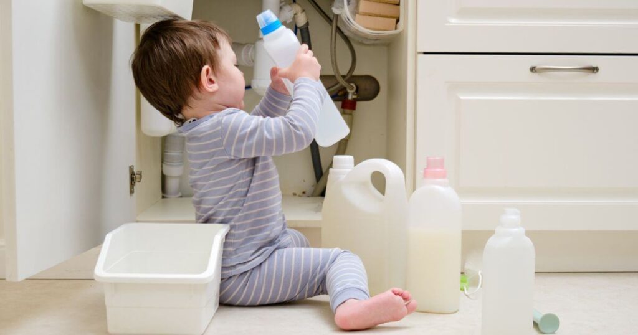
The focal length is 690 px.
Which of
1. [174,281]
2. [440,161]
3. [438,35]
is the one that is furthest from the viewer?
[438,35]

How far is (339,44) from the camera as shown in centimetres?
196

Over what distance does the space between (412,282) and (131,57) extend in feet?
2.26

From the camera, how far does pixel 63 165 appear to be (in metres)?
1.11

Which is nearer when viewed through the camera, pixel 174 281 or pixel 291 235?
pixel 174 281

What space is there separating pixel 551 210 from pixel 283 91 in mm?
635

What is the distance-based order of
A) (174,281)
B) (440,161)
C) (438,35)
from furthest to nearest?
1. (438,35)
2. (440,161)
3. (174,281)

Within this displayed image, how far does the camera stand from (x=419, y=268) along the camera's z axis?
1.19 metres

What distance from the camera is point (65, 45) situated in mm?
1106

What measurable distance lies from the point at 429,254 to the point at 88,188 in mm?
607

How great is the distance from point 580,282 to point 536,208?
0.59ft

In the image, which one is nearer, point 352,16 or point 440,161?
point 440,161

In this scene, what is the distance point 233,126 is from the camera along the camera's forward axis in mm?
1155

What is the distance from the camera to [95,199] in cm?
125

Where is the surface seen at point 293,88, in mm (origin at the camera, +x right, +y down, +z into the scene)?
(-48, -145, 1265)

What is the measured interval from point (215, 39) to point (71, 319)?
0.54m

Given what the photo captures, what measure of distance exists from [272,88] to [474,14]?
1.56ft

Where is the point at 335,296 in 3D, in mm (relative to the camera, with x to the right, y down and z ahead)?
(26, 206, 1100)

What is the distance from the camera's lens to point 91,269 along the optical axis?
1459 millimetres

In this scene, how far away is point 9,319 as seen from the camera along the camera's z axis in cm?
114

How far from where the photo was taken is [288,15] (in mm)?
1757

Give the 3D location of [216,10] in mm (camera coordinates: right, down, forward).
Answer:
(-292, -447, 1955)
